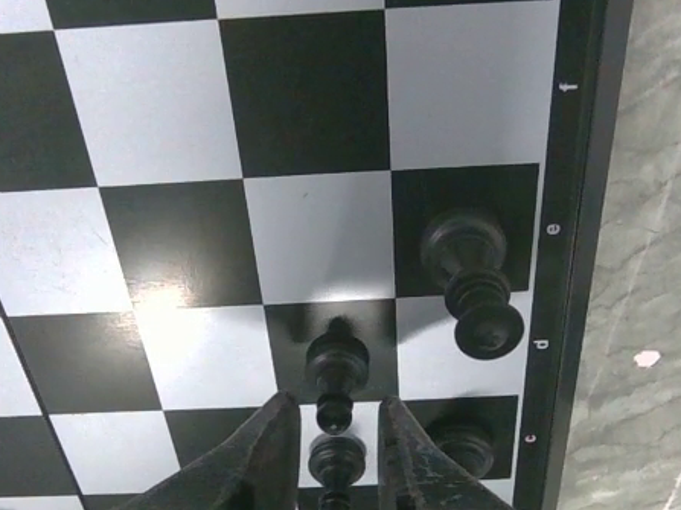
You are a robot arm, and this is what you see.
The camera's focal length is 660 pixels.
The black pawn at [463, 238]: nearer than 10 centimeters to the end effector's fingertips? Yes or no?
yes

